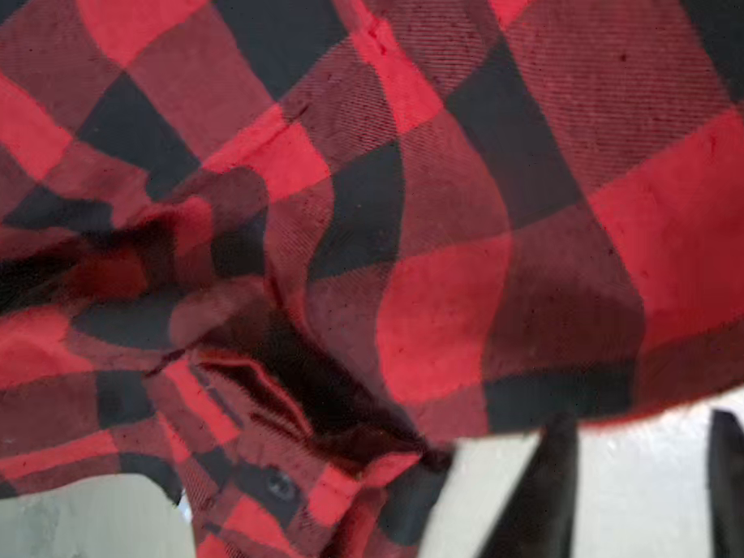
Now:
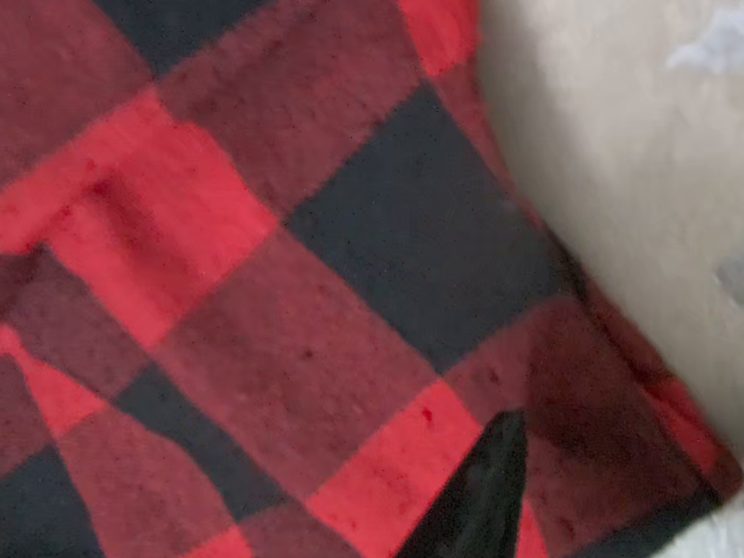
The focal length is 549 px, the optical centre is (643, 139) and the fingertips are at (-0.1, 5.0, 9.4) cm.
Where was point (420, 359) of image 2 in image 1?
[720, 84]
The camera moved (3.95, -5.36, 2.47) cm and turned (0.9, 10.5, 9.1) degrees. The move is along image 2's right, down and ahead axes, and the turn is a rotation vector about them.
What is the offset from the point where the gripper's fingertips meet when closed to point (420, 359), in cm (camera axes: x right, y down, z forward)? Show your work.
Same point in image 1: (720, 84)
Lens distortion: small
Without the rotation = (720, 84) rotated by (-0.9, -10.5, -9.1) degrees = (610, 90)
Disparity in y = 90 - 359 = -269 px
Pixels from centre = 90 - 139 = -49 px
Depth = (focal length · move down - pixels from centre · move ahead) / disparity = (549 · (-5.36) - (-49) · 2.47) / (-269) = (-2942.64 - (-121.03)) / (-269) = -2821.61 / (-269) = 10.5 cm
Right of the camera ≈ -4.3 cm
Down from the camera ≈ 3.9 cm
Offset = (right, down, depth) - fingertips = (-4.3, 3.9, 10.5) - (-0.1, 5.0, 9.4) = (-4.2, -1.1, 1.1) cm
If I closed now, would that point be between the fingertips? maybe
